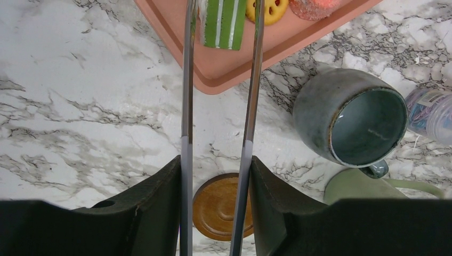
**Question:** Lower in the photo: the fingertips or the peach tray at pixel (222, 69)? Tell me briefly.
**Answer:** The fingertips are lower in the photo.

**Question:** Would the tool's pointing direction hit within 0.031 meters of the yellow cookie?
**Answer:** no

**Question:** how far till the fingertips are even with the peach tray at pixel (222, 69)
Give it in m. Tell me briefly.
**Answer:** 0.122 meters.

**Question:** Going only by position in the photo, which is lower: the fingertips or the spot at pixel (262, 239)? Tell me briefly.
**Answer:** The spot at pixel (262, 239) is lower in the photo.

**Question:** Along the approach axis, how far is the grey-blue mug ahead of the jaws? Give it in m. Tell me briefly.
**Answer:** The grey-blue mug: 0.112 meters.

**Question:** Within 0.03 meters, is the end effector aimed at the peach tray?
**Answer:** yes

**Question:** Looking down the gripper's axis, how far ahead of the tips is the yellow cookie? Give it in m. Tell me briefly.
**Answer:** 0.141 meters ahead.

